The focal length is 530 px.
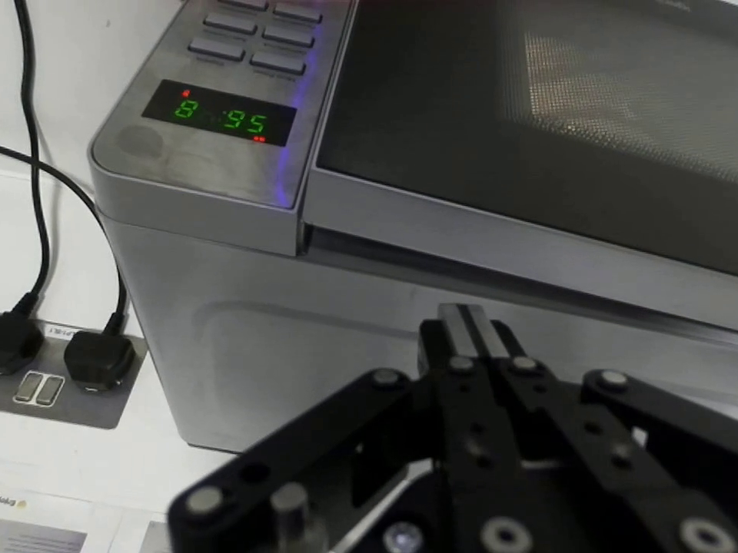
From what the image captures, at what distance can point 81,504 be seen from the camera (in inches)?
15.79

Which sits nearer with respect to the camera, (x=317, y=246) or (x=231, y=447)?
(x=317, y=246)

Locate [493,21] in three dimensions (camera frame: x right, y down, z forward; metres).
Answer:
(0.060, -0.123, 0.256)

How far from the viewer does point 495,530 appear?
0.072 m

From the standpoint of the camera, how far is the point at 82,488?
0.407 metres

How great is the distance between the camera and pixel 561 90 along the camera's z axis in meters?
0.234

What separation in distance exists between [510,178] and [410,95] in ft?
0.171

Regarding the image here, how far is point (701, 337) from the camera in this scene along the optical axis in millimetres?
211

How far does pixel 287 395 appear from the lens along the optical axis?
30.8cm

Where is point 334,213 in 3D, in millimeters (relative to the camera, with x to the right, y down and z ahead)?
(-12, -22, 184)

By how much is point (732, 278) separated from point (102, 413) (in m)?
0.449

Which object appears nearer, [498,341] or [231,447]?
[498,341]

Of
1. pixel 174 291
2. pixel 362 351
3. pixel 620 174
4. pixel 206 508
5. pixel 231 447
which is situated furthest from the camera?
pixel 231 447

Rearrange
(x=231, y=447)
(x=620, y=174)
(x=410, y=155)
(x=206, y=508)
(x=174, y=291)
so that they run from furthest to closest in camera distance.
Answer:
(x=231, y=447) > (x=174, y=291) > (x=620, y=174) > (x=410, y=155) > (x=206, y=508)

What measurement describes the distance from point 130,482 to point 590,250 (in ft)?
1.289

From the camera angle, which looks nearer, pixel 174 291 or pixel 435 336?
pixel 435 336

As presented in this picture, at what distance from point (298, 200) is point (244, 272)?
4.4 centimetres

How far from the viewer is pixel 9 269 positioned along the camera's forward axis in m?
0.498

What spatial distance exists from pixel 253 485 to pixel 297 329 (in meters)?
0.157

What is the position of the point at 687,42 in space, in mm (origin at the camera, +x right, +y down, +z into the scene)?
(173, -127, 289)

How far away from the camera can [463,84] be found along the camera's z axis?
0.719 ft

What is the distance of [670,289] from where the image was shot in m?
0.193

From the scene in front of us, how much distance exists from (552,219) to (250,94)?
0.130 meters
